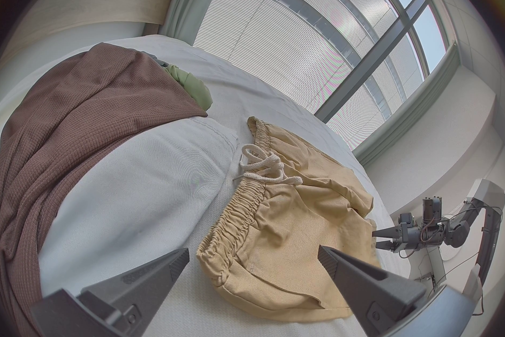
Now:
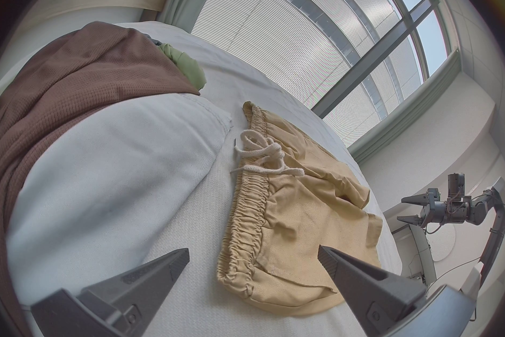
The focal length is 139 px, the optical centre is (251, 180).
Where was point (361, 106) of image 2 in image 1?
[364, 107]
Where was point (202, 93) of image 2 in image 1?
[209, 113]
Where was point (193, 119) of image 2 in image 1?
[204, 144]
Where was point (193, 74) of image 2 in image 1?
[200, 96]
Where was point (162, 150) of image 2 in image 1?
[180, 176]
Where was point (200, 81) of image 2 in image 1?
[206, 102]
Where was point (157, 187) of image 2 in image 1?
[178, 208]
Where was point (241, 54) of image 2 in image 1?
[243, 64]
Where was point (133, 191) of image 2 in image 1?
[158, 213]
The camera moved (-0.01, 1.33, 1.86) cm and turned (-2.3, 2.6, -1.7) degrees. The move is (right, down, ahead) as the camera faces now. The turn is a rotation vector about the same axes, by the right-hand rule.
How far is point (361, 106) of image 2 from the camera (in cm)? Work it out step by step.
Same point in image 1: (364, 107)
Lens distortion: too large to triangulate
Depth by eye ≈ 113.8 cm
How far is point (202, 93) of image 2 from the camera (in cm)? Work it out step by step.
Same point in image 1: (209, 113)
Lens distortion: too large to triangulate
Depth by eye ≈ 22.7 cm
